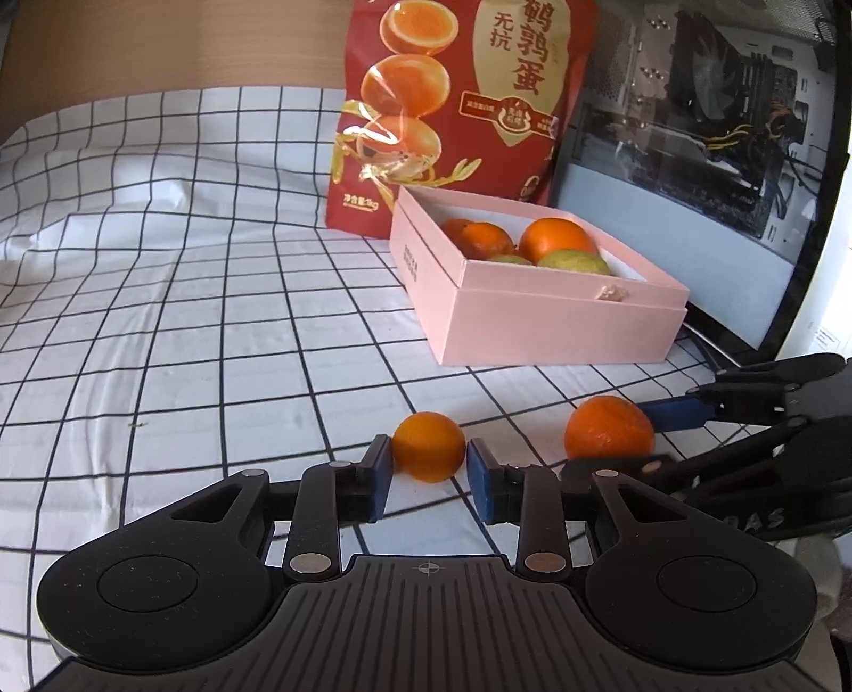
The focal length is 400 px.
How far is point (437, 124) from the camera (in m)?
0.350
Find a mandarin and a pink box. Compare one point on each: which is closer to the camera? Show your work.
Mandarin: at (427, 445), depth ≈ 14.1 cm
Pink box: at (483, 313), depth ≈ 22.0 cm
Comparison: 14.1 < 22.0
Closer to the camera: mandarin
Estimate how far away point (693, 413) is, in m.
0.180
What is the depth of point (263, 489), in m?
0.084
